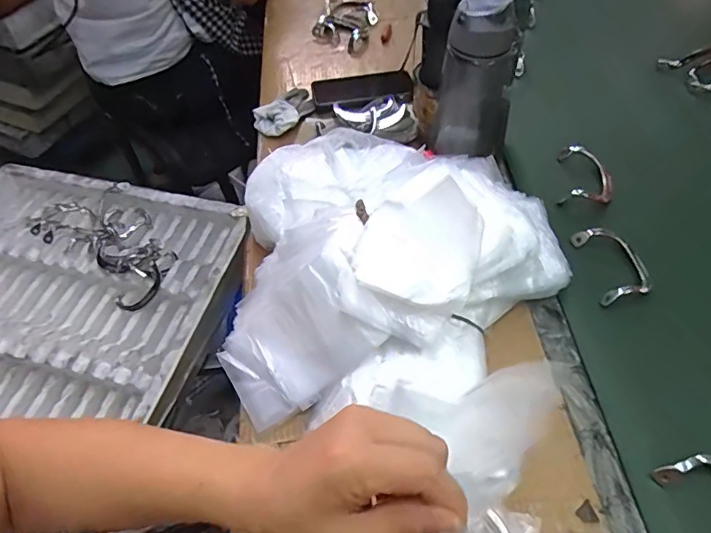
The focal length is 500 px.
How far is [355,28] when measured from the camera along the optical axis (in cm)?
88.1

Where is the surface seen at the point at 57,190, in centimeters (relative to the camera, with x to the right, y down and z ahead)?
(-60.3, -15.3, 101.7)

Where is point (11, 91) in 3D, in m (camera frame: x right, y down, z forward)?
(-1.068, -0.545, 1.560)

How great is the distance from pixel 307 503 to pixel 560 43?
2.882ft

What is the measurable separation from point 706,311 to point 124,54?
3.416 feet

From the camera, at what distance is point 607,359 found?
2.118 ft

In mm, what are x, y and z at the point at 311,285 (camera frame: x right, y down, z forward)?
(-43, 18, 493)

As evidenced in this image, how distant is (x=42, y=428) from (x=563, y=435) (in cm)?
43.6

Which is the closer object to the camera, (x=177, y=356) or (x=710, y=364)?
(x=710, y=364)

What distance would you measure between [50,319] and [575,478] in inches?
31.82

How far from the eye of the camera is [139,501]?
322 mm

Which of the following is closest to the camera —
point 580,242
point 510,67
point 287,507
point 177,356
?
point 287,507

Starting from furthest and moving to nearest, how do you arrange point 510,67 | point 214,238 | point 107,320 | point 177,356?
1. point 214,238
2. point 107,320
3. point 177,356
4. point 510,67

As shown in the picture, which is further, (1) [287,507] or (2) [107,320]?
(2) [107,320]

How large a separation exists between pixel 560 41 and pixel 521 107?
0.196 meters

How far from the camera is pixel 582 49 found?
84.9 centimetres

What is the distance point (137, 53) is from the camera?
96.1 cm

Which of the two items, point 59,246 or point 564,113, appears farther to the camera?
point 59,246

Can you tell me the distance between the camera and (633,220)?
639 mm

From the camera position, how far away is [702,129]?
710 millimetres

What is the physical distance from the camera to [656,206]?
63.5 centimetres

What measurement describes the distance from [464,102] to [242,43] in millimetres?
687

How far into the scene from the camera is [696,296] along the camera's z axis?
62.0 cm
